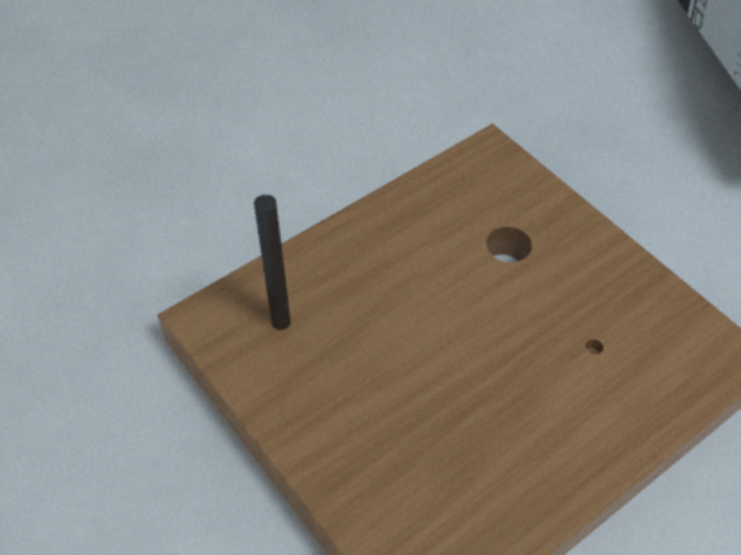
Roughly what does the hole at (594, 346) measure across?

0.5 centimetres

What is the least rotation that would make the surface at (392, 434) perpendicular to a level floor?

90°

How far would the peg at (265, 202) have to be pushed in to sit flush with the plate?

5.3 centimetres

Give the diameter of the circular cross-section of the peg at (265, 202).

0.6 centimetres

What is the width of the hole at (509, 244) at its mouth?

1.4 centimetres

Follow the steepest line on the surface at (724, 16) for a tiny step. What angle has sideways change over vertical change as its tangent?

0°

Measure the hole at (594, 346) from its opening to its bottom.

0.5 centimetres

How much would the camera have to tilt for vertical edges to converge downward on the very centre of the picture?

37°

